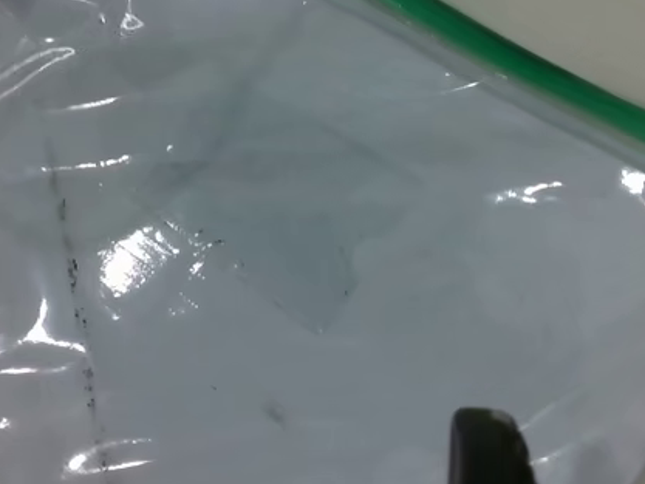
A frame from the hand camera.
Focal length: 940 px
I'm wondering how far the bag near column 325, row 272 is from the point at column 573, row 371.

3.4 inches

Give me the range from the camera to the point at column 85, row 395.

13.4 inches

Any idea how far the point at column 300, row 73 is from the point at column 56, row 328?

5.2 inches

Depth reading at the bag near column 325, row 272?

12.9 inches

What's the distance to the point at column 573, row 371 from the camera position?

11.8 inches

